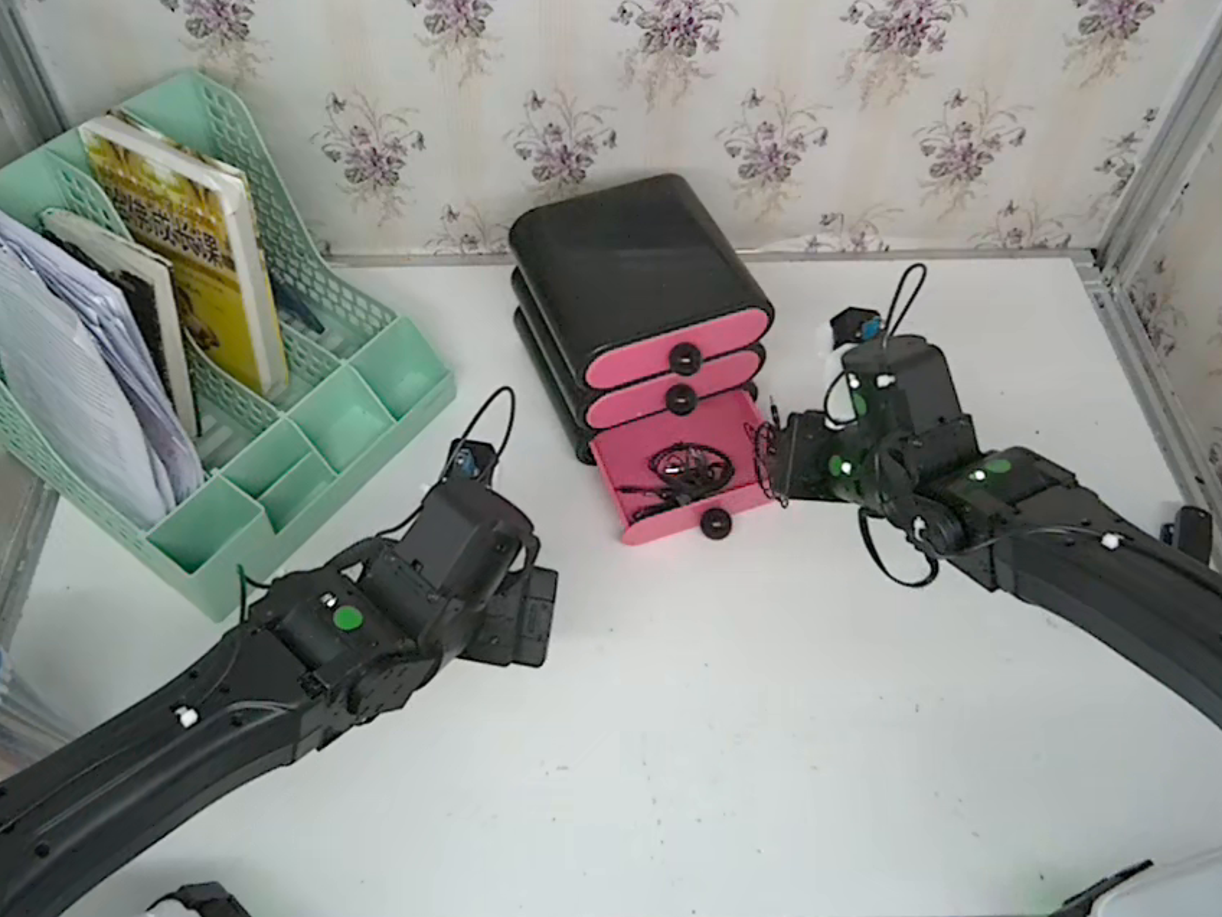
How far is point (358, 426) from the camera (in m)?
1.057
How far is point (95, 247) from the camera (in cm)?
94.9
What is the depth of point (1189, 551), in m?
0.950
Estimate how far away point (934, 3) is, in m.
1.040
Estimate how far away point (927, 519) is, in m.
0.634
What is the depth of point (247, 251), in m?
0.954
